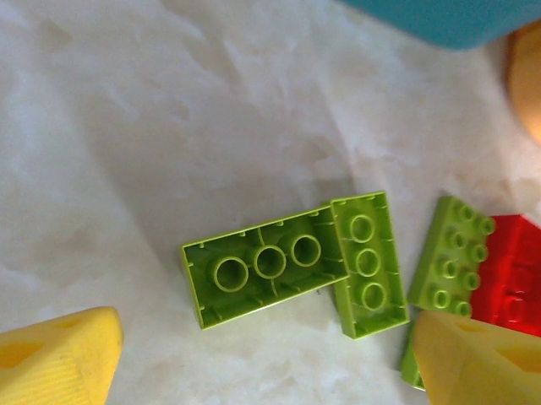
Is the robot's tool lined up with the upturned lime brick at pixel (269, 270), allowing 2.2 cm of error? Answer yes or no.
Yes

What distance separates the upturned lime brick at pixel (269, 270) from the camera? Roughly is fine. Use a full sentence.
The camera is separated from the upturned lime brick at pixel (269, 270) by 13 cm.

